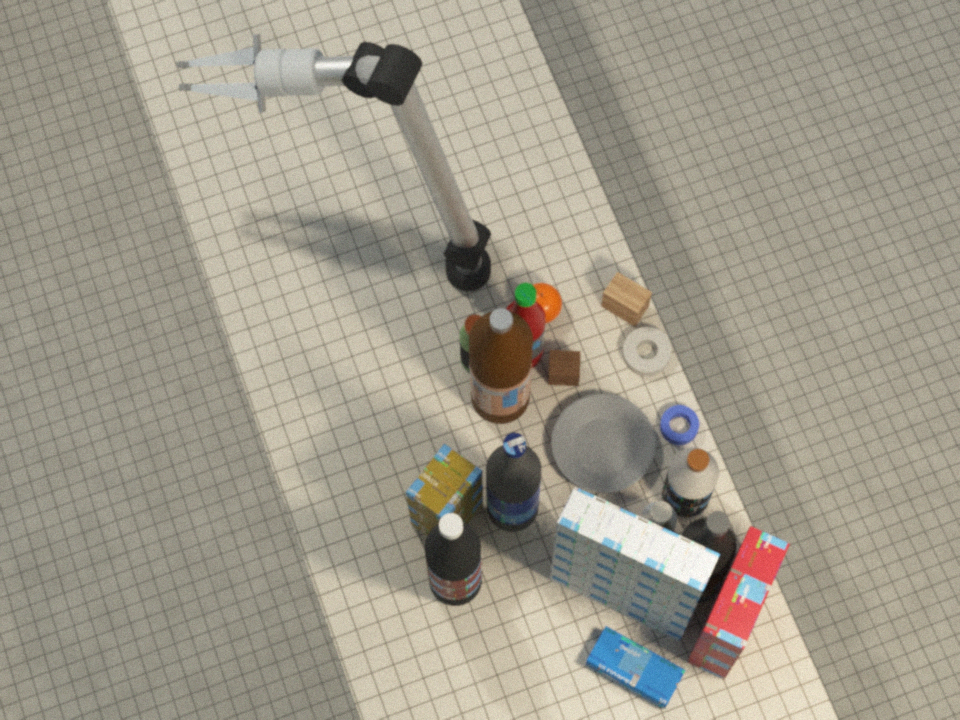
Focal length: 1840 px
Measured from the camera, the box located at (629, 563) is 7.7 feet away.
Measured from the camera, the surface at (723, 618) is 7.8 feet away.
Measured from the camera, the bottle located at (500, 366) is 8.2 feet away.
Measured from the camera, the plate located at (603, 443) is 8.9 feet away.
Measured from the camera, the surface at (603, 453) is 8.8 feet away.
Measured from the camera, the surface at (563, 481) is 8.8 feet away.
